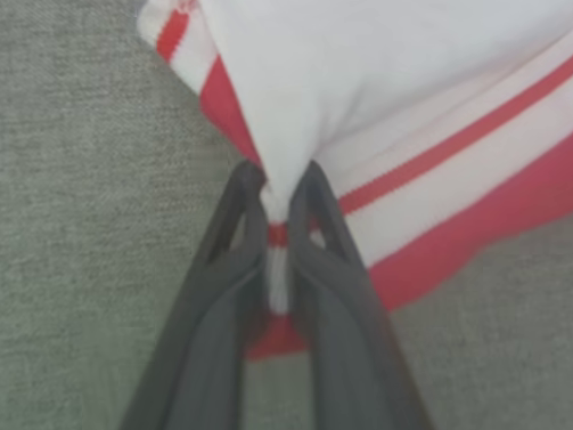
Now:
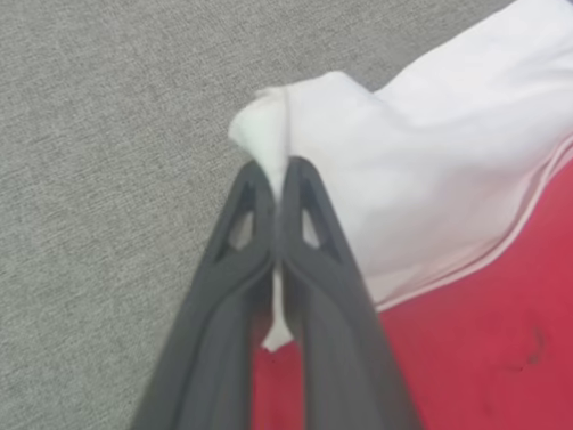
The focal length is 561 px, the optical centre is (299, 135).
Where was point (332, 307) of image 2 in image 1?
on the gripper
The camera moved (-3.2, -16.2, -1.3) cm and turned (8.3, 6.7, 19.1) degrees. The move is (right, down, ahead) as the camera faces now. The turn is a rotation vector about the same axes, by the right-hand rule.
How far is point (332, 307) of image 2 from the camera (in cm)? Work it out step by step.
In image 1: it moves with the camera, so can't triangulate
Depth by eye ≈ 7.2 cm
